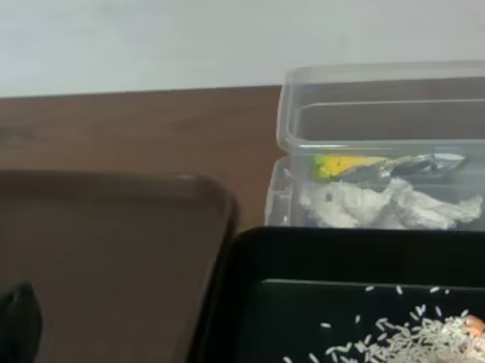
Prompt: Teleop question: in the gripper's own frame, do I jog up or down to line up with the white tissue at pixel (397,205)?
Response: Shift down.

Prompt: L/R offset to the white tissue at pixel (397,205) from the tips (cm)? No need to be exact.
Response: I'd say 9 centimetres right.

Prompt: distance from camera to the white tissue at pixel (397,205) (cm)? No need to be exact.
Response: Estimated at 31 centimetres.

